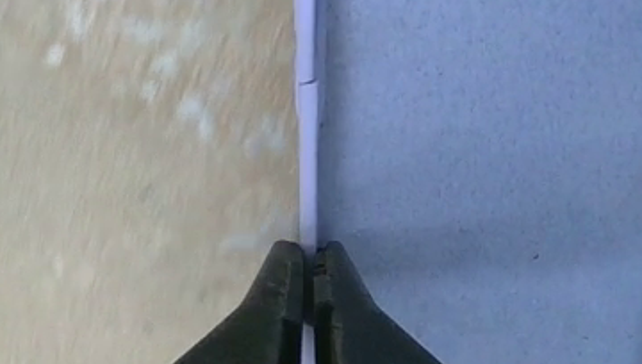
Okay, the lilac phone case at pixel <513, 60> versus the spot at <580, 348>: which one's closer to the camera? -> Should be the lilac phone case at pixel <513, 60>.
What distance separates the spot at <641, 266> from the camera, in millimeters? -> Roughly 157 millimeters from the viewpoint.
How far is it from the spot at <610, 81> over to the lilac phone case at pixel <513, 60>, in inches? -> Looks like 0.7 inches.
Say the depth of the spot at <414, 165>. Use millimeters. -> Around 150 millimeters.
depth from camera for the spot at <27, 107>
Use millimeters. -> Looks like 146 millimeters.
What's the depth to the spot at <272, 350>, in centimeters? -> The depth is 9.2 centimeters.
